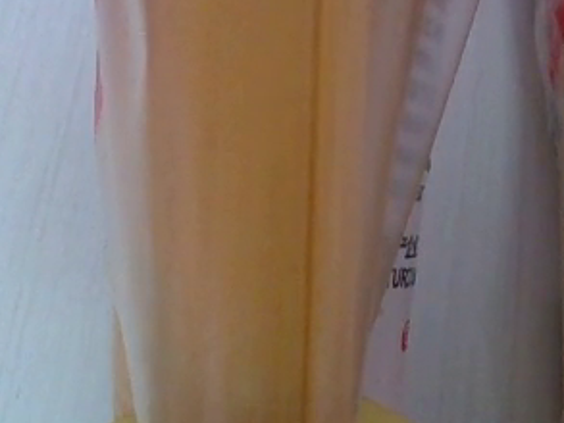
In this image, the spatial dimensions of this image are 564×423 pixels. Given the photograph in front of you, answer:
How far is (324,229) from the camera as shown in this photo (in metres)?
0.062

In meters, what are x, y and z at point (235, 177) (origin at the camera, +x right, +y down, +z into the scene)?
(-0.004, -0.003, 0.062)

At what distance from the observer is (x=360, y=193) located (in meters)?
0.064

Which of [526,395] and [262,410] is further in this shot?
[526,395]

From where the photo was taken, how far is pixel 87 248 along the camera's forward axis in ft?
0.488

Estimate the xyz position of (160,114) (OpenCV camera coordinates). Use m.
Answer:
(-0.011, -0.009, 0.066)

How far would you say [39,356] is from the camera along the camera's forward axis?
144 mm

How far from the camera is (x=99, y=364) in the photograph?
0.144 meters

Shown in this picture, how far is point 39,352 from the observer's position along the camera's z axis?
5.67 inches

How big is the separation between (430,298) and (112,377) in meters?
0.063

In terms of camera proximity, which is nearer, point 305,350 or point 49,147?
point 305,350

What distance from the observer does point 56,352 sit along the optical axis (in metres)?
0.144

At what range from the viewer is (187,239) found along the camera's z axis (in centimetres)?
6.4

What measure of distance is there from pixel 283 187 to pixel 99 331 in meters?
0.094

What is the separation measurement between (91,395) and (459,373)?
2.73 inches

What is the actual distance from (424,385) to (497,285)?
24mm

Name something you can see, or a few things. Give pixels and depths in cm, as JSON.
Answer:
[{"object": "red spaghetti pack", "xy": [272, 133], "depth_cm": 6.2}]
